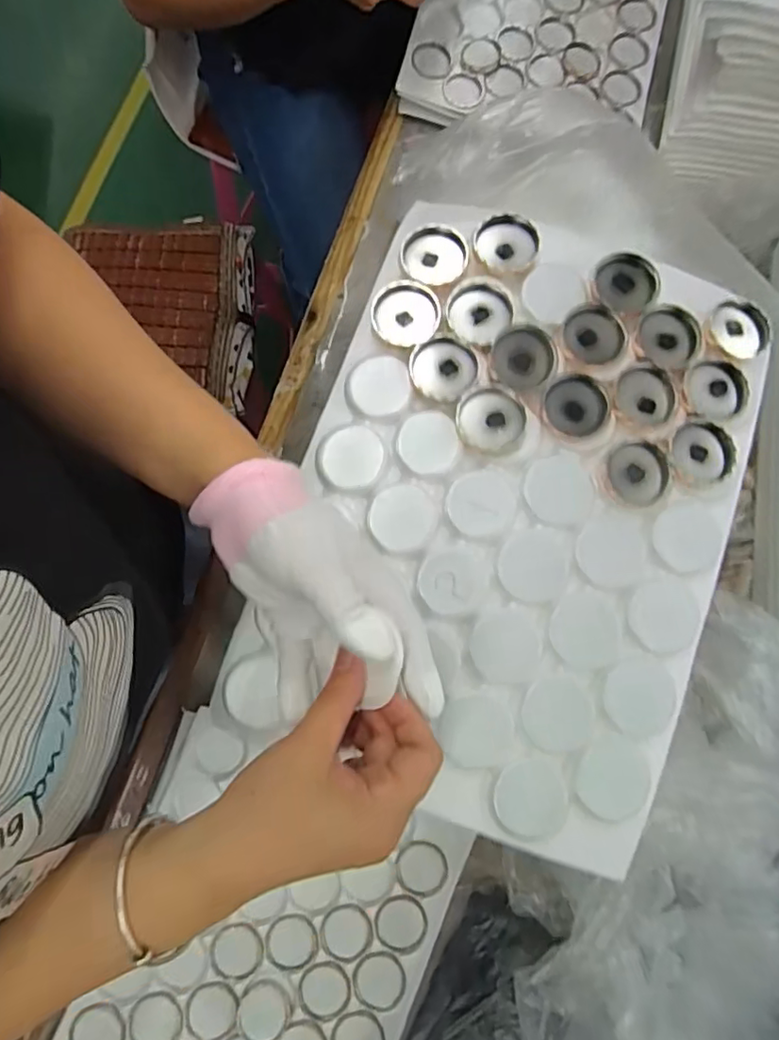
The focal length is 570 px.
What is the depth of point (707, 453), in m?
0.39
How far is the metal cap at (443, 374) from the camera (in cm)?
40.5
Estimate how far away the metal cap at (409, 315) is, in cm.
41.3
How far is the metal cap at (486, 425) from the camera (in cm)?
39.9
